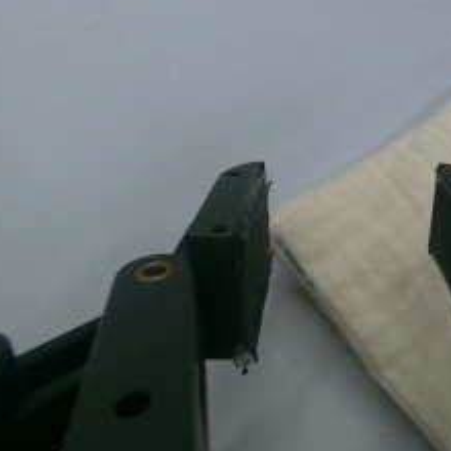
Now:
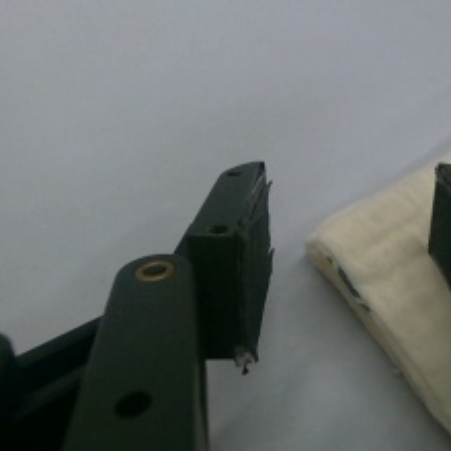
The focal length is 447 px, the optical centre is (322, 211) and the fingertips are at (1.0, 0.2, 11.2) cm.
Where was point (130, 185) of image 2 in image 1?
[120, 192]
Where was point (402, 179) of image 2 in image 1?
[351, 167]
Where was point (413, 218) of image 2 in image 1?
[355, 201]
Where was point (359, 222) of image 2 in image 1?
[306, 208]
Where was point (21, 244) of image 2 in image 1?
[14, 250]
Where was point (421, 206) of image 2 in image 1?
[364, 191]
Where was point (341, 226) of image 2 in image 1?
[292, 213]
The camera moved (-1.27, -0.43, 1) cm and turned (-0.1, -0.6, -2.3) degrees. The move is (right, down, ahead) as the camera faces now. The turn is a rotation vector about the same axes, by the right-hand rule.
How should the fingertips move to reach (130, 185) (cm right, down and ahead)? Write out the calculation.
In image 1: (120, 192)
Lens distortion: small
With the camera's turn undone = (120, 192) rotated by (0.1, 0.6, 2.3) degrees = (127, 183)
Parallax in x = 127 - 130 = -3 px, too small to triangulate
Estimated depth ≈ 13.6 cm
Right of the camera = (x - centre x) · depth / focal length = (130 - 322) · 13.6 / 447 = -5.8 cm
Down from the camera = (y - centre y) · depth / focal length = (185 - 211) · 13.6 / 447 = -0.8 cm
From the fingertips = (right, down, depth) - fingertips = (-5.8, -0.8, 13.6) - (1.0, 0.2, 11.2) = (-6.8, -1.0, 2.4) cm
Between the fingers? no
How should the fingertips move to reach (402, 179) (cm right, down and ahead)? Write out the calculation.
In image 1: (351, 167)
Lens distortion: small
With the camera's turn undone = (351, 167) rotated by (0.1, 0.6, 2.3) degrees = (357, 167)
Parallax in x = 357 - 402 = -45 px
Pixels from centre = 357 - 322 = 35 px
Depth = (focal length · move right - pixels from centre · move ahead) / parallax = (447 · (-1.27) - 35 · 1) / (-45) = (-567.69 - 35) / (-45) = -602.69 / (-45) = 13.4 cm
Right of the camera = (x - centre x) · depth / focal length = (402 - 322) · 13.4 / 447 = 2.4 cm
Down from the camera = (y - centre y) · depth / focal length = (179 - 211) · 13.4 / 447 = -1.0 cm
From the fingertips = (right, down, depth) - fingertips = (2.4, -1.0, 13.4) - (1.0, 0.2, 11.2) = (1.4, -1.2, 2.2) cm
Between the fingers? no
